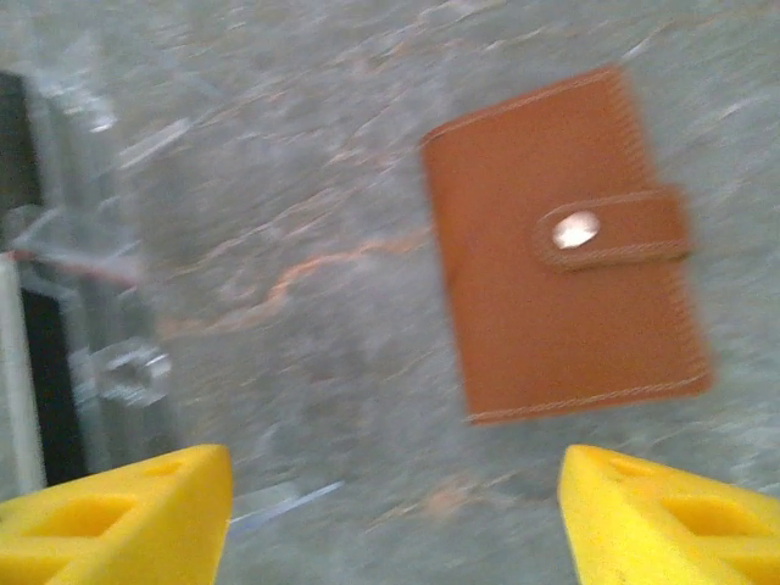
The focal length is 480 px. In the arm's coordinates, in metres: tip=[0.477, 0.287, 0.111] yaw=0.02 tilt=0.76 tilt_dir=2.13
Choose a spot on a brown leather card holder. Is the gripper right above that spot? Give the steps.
Brown leather card holder: pixel (568, 243)
Going straight down, the gripper lands at: (489, 431)
Gap right in the image ≈ 0.028 m
Gap up in the image ≈ 0.057 m
Image right, in the arm's axes = (cos(yaw), sin(yaw)) = (cos(0.02), sin(0.02)) = (1.000, 0.020)
Image up, in the arm's axes = (-sin(yaw), cos(yaw)) = (-0.020, 1.000)
Move = gap right × image right + gap up × image up = 0.028 × (1.000, 0.020) + 0.057 × (-0.020, 1.000) = (0.027, 0.058) m
New position = tip + move = (0.477, 0.287) + (0.027, 0.058) = (0.504, 0.345) m
Length of the move = √(0.027² + 0.058²) = 0.064 m
Lined up (within 0.02 m)? 0.064 ≥ 0.02, so no
